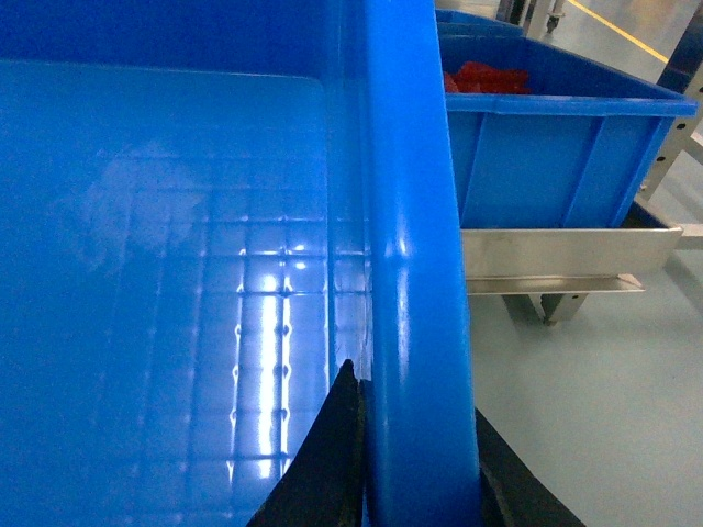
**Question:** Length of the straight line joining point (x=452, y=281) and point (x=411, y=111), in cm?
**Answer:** 3.6

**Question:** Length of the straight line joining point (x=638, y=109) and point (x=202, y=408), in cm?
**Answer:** 52.7

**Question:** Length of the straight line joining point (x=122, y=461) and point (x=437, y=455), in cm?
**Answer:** 19.2

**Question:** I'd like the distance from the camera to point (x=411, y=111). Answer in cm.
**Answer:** 8.7

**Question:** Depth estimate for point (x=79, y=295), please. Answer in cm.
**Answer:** 22.6

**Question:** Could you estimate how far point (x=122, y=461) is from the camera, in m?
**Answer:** 0.203

